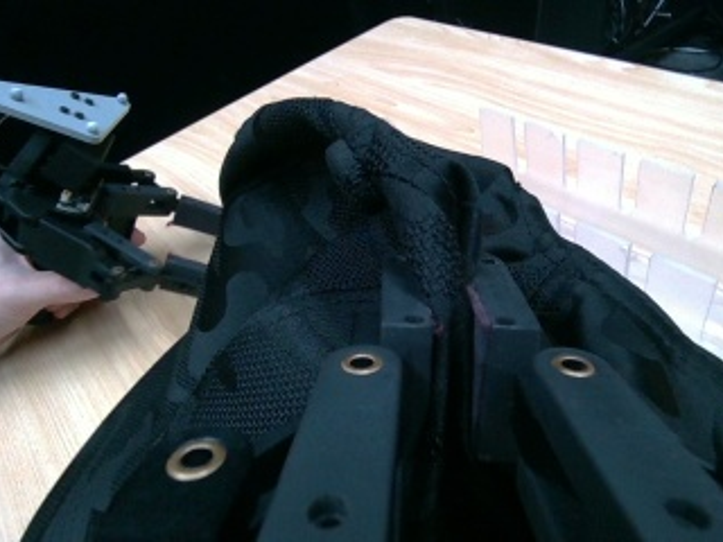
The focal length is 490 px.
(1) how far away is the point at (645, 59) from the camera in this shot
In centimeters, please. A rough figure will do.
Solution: The camera is 157 centimeters from the point at (645, 59).
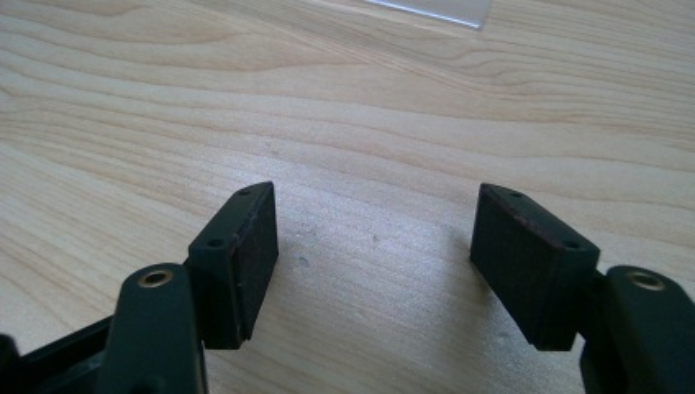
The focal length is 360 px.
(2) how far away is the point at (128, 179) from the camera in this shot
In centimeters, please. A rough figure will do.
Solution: The camera is 12 centimeters from the point at (128, 179).
